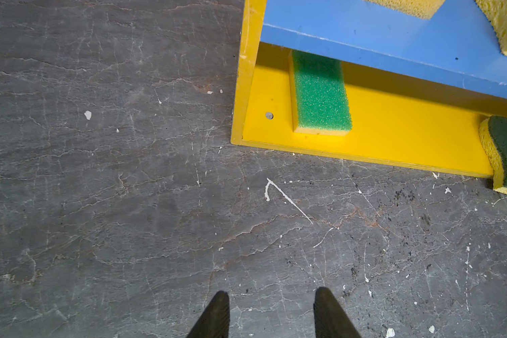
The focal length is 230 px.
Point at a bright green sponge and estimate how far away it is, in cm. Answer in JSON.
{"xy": [319, 98], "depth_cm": 27.5}
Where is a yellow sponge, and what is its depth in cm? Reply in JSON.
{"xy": [416, 0], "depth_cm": 16.9}
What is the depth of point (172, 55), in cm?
29.0
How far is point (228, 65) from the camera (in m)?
0.304
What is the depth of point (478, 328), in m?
0.254
